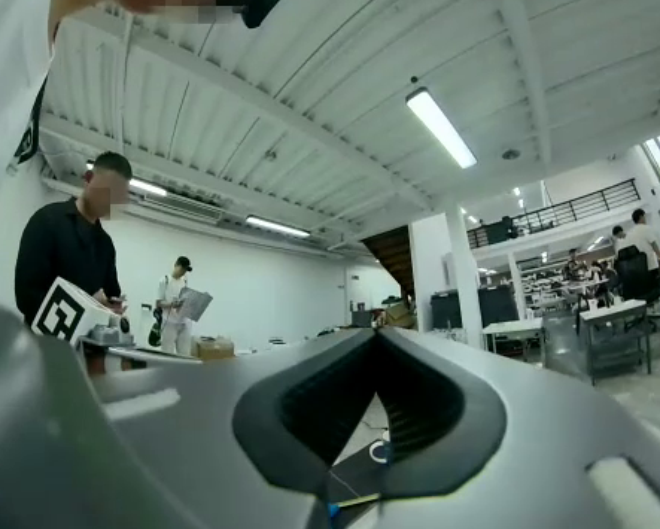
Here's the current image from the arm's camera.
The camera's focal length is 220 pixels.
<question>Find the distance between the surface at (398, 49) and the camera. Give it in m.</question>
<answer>1.132 m</answer>
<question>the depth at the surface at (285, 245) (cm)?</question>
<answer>503.2 cm</answer>
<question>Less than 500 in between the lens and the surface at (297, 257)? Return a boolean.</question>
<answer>True</answer>
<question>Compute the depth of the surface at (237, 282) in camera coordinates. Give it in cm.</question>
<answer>477.4 cm</answer>
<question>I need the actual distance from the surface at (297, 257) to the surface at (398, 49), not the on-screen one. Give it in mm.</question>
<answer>4907 mm</answer>
